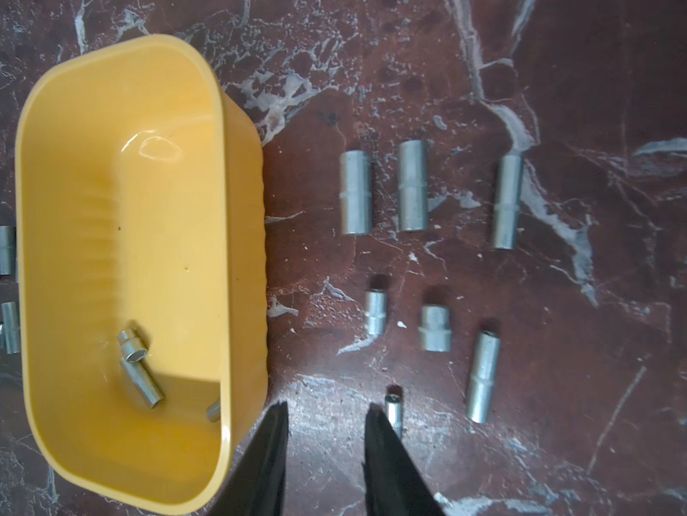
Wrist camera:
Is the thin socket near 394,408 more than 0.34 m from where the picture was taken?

No.

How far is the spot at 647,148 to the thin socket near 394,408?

0.185 m.

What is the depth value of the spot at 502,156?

0.171 m.

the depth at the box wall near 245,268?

0.167 m.

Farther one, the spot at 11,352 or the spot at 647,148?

The spot at 11,352.

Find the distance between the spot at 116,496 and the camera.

0.163 m.

